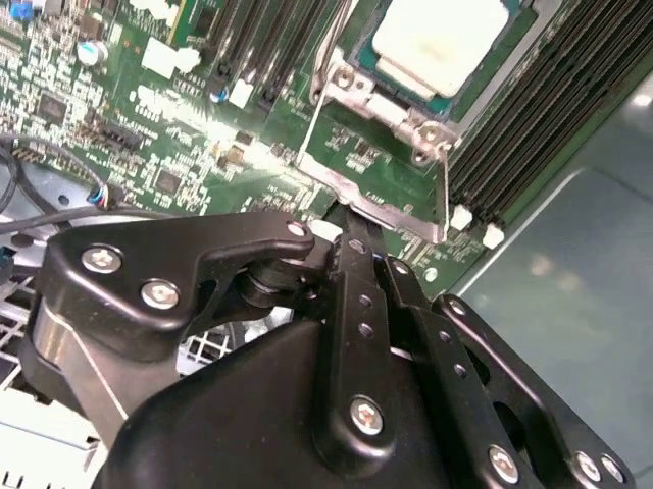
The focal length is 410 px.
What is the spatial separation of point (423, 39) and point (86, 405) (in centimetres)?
16.4

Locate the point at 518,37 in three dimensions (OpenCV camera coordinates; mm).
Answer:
(80, -85, 165)

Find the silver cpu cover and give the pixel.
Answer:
(347, 191)

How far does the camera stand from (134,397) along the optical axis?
0.062m

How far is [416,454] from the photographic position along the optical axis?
0.222 ft

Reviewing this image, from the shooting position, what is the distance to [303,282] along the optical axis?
0.116 m

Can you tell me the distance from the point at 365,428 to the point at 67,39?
0.632ft

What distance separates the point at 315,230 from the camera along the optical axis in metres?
0.131

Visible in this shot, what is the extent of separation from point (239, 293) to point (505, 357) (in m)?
0.072

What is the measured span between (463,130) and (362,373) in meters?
0.148

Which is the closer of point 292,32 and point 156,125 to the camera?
point 292,32

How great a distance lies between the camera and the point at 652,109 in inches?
6.67

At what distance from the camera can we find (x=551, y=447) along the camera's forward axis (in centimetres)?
8.3

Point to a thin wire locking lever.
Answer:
(447, 178)

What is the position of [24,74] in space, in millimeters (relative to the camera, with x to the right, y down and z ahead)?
(-131, -74, 175)

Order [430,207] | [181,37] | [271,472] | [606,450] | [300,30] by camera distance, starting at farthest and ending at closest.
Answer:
[430,207], [300,30], [181,37], [606,450], [271,472]

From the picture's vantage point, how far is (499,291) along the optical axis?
0.200 meters

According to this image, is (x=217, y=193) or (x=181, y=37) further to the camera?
(x=217, y=193)

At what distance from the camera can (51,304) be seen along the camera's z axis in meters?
0.067
